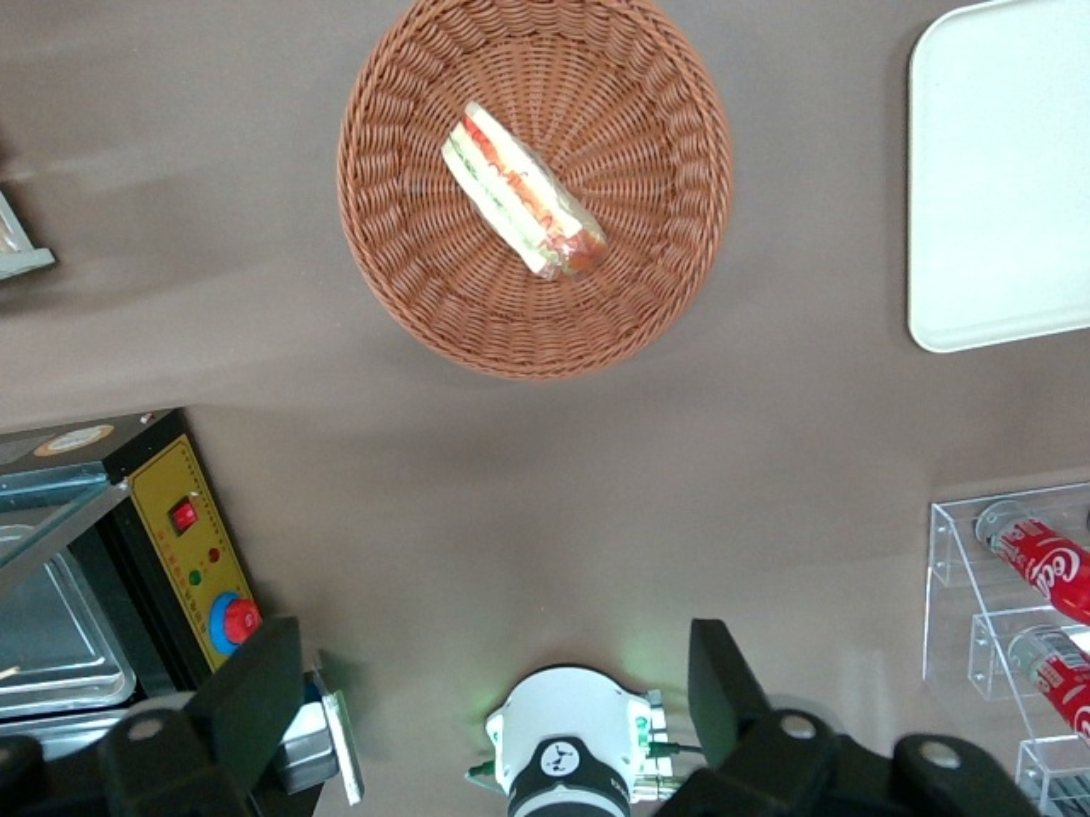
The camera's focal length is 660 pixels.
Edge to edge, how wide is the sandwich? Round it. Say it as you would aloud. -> Five centimetres
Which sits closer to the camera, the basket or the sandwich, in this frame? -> The sandwich
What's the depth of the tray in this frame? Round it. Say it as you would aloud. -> Fifty-four centimetres
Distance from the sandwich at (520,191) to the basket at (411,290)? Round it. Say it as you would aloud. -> Fourteen centimetres
